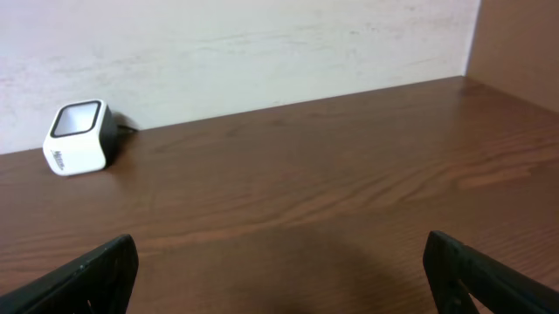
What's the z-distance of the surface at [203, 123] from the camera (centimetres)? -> 57.2 cm
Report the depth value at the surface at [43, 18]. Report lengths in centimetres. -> 45.5 cm
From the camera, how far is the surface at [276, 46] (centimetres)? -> 53.2 cm
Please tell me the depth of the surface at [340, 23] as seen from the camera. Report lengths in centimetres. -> 52.9 cm
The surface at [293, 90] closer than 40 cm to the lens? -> Nope
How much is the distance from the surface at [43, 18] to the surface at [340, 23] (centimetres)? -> 50.3 cm
